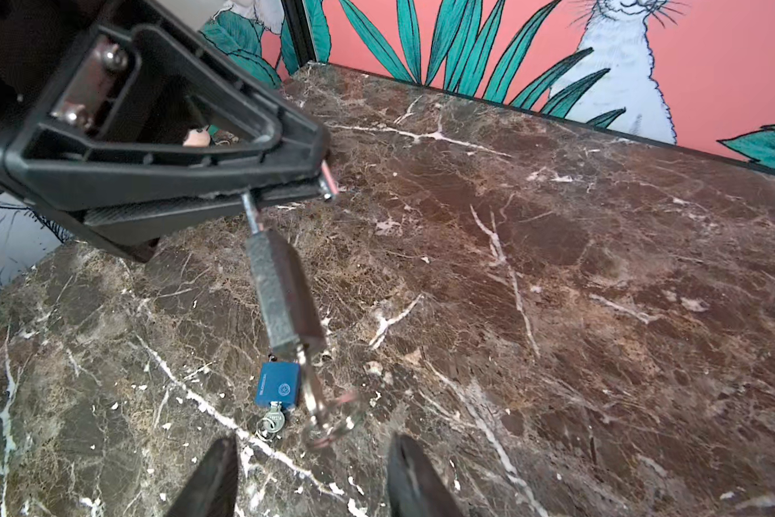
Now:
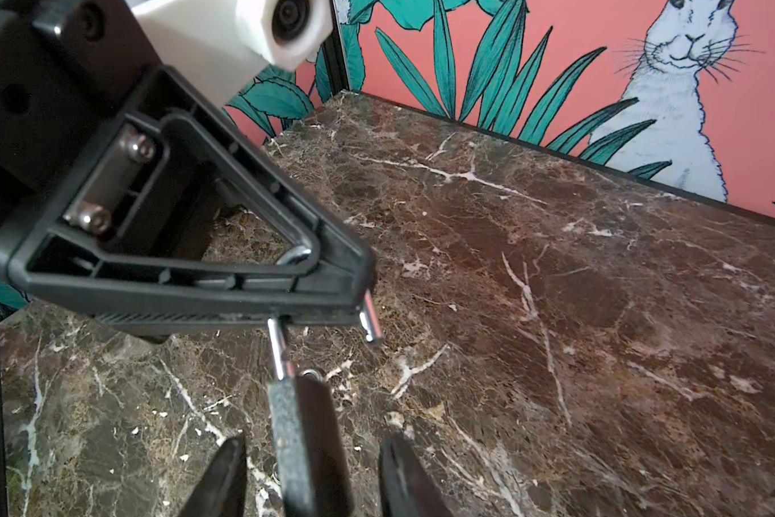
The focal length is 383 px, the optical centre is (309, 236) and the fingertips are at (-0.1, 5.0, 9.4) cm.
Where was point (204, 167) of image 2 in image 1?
[173, 81]
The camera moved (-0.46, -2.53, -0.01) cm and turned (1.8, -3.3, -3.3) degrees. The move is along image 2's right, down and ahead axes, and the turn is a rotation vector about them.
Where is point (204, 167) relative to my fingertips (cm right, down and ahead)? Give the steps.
In image 1: (173, 81)
Lens distortion: small
With the camera's turn undone = (173, 81) rotated by (-1.8, 3.3, 3.3) degrees = (207, 91)
Shift in y = 91 - 167 = -76 px
Pixels from centre = 91 - 236 = -145 px
Depth = (focal length × move down - pixels from centre × move ahead) / shift = (383 × (-2.53) - (-145) × (-0.01)) / (-76) = (-968.99 - 1.45) / (-76) = -970.44 / (-76) = 12.8 cm
Right of the camera = (x - centre x) × depth / focal length = (204 - 309) × 12.8 / 383 = -3.5 cm
Down from the camera = (y - centre y) × depth / focal length = (167 - 236) × 12.8 / 383 = -2.3 cm
From the fingertips = (right, down, depth) - fingertips = (-3.5, -2.3, 12.8) - (-0.1, 5.0, 9.4) = (-3.4, -7.3, 3.4) cm
Would the fingertips close on that exact spot? no
